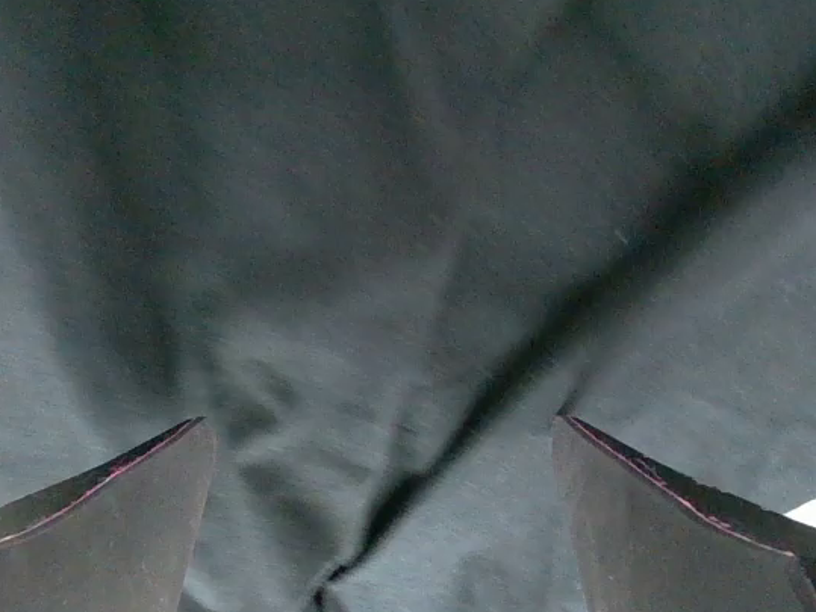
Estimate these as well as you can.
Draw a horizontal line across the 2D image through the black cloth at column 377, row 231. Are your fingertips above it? no
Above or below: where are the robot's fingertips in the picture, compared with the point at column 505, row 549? above
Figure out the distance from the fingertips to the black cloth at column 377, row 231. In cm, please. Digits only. 5.2
